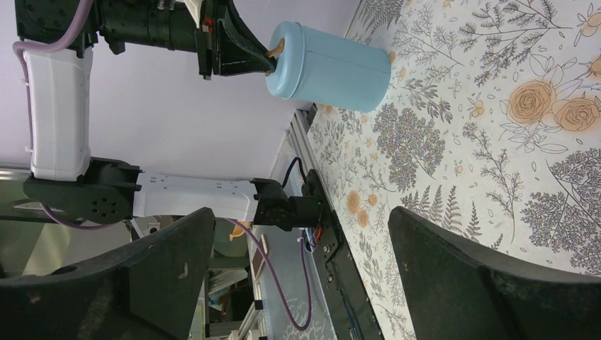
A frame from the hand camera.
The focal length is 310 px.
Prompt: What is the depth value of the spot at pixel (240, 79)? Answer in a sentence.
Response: Relative to the camera, the spot at pixel (240, 79) sits at a depth of 0.722 m.

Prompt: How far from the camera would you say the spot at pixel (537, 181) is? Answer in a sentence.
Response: The estimated depth of the spot at pixel (537, 181) from the camera is 0.267 m.

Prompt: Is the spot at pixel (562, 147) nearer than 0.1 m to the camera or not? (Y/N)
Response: N

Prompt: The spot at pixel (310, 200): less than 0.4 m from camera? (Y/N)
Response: N

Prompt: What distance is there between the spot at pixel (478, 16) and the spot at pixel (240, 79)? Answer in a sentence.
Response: The distance from the spot at pixel (478, 16) to the spot at pixel (240, 79) is 0.518 m.

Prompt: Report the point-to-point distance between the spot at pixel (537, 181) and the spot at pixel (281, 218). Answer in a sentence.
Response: The direct distance between the spot at pixel (537, 181) and the spot at pixel (281, 218) works out to 0.398 m.

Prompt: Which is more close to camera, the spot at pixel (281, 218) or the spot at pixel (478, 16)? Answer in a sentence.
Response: Between the spot at pixel (281, 218) and the spot at pixel (478, 16), the one that comes first in depth is the spot at pixel (478, 16).

